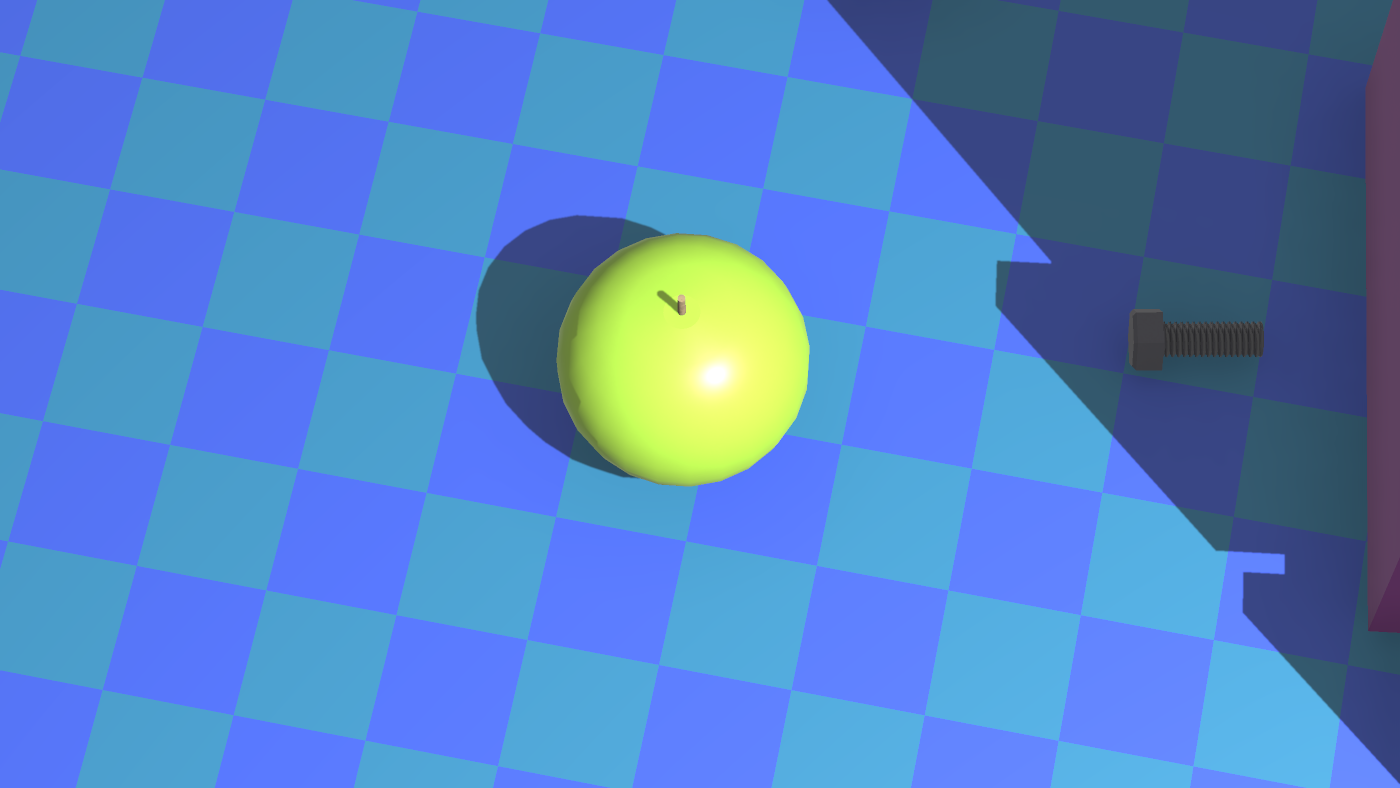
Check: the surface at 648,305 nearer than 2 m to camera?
Yep.
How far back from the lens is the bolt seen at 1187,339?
1.28 m.
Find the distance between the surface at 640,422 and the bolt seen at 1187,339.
0.19 m.
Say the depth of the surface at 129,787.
1.24 m.
